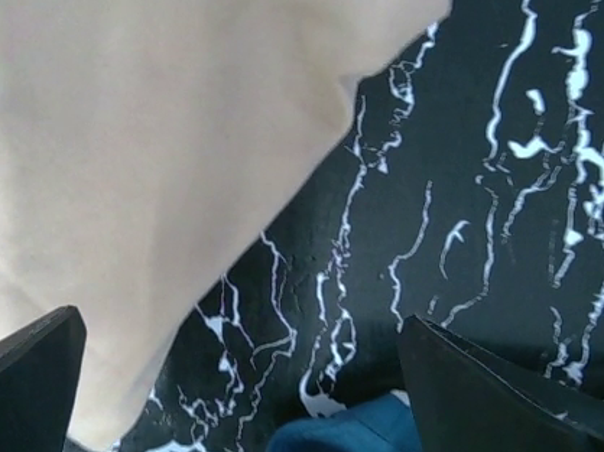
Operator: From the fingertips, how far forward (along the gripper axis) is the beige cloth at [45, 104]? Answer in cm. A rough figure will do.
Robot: ~8 cm
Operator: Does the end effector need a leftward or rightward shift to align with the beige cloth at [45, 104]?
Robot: left
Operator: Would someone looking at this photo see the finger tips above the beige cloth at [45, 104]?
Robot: no
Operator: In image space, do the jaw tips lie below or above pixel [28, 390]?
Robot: above
